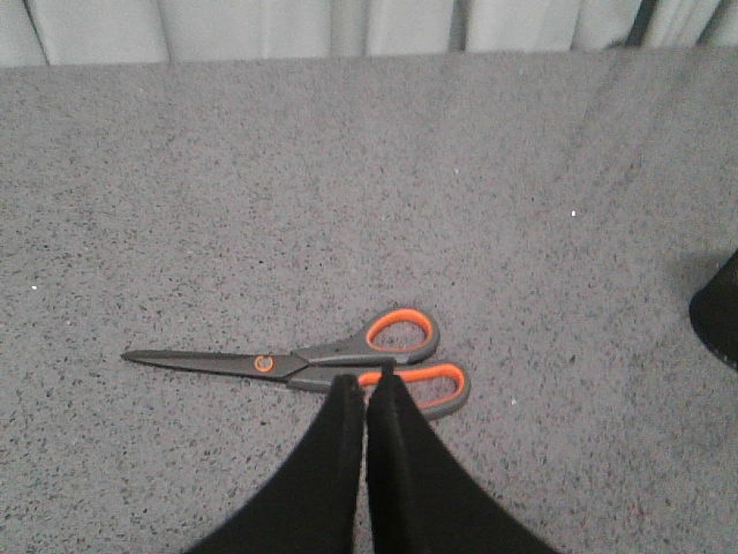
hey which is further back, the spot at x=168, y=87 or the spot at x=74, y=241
The spot at x=168, y=87.
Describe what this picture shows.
A pair of scissors with grey and orange handles lies on a grey speckled surface, with dark gripper fingers at the bottom, part of a black object at the right edge and a pale panelled backdrop behind.
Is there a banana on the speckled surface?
No, there is no banana in view.
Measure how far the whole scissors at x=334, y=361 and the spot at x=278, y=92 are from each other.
Approx. 29.3 cm.
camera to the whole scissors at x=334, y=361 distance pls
Approx. 33.2 cm.
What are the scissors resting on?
The scissors are lying on a grey speckled surface.
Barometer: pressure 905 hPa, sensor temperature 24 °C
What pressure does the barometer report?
905 hPa
